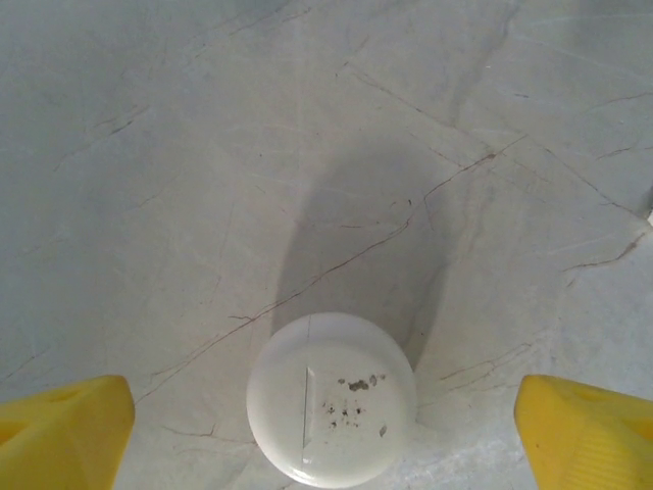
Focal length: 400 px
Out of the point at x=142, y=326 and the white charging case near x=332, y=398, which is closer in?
The white charging case near x=332, y=398.

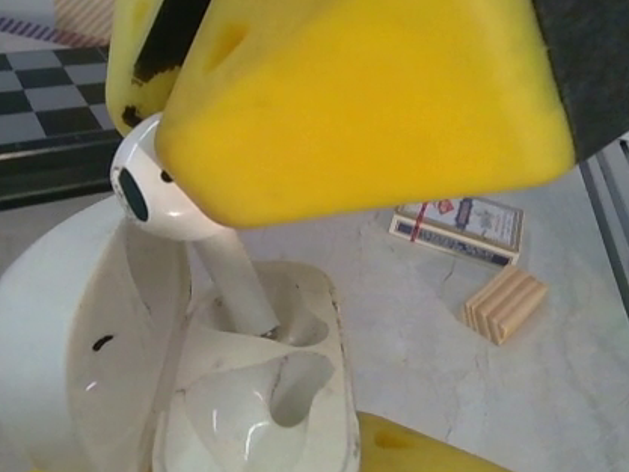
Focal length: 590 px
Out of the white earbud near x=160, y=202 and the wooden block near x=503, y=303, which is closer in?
The white earbud.

